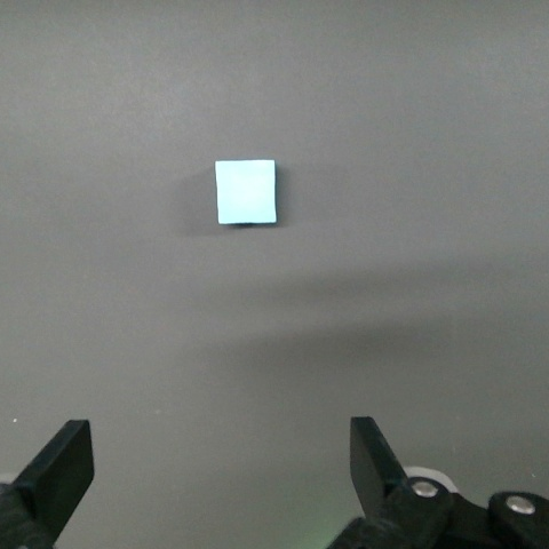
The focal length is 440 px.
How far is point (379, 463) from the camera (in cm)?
11.9
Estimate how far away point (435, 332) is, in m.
0.539
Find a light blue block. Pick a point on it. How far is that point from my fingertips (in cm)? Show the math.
Where the fingertips would meet: pixel (222, 447), depth ≈ 16.4 cm
Light blue block: pixel (245, 182), depth ≈ 44.2 cm
Ahead = object depth - fingertip depth = 44.2 - 16.4 = 27.8 cm
Right of the fingertips ≈ 0.5 cm
Down from the fingertips ≈ -15.9 cm
Total distance = sqrt(ahead^2 + right^2 + down^2) = sqrt(27.8^2 + 0.5^2 + (-15.9)^2) = 32.0 cm
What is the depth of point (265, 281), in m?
0.526
